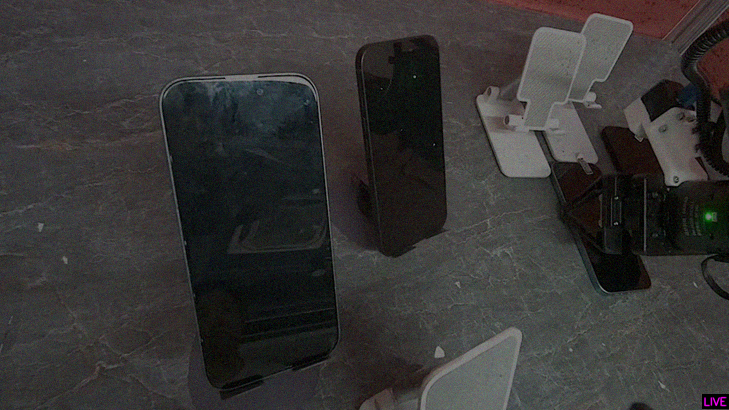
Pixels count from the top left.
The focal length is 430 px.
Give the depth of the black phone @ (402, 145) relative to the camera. Roughly 31.1 cm from the viewpoint.
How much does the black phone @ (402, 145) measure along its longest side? Roughly 14.9 cm at its longest.
